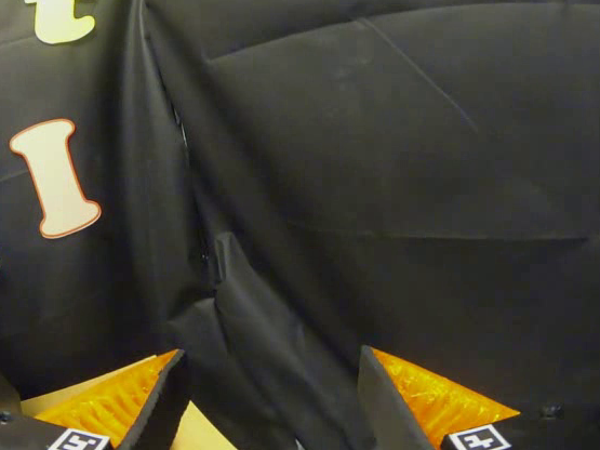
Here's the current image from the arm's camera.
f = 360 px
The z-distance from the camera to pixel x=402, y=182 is 0.50 meters.
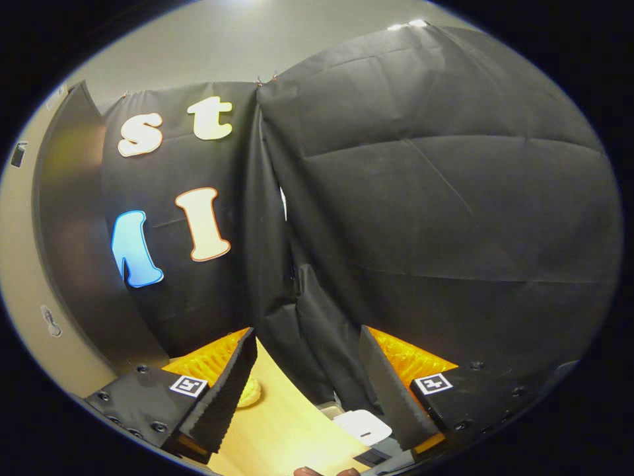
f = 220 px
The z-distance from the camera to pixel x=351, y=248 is 0.64 meters.
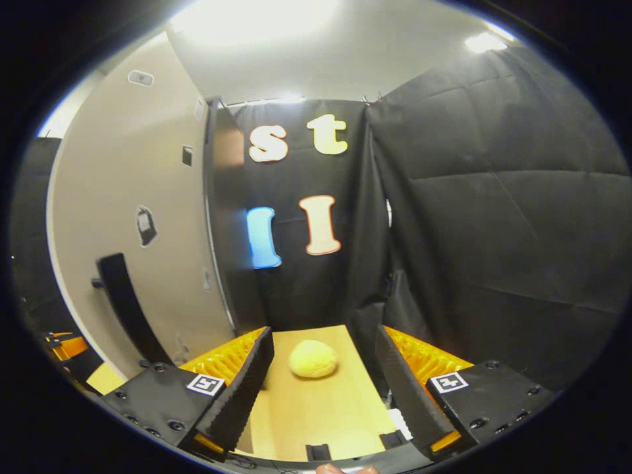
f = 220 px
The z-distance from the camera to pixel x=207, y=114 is 0.35 meters.
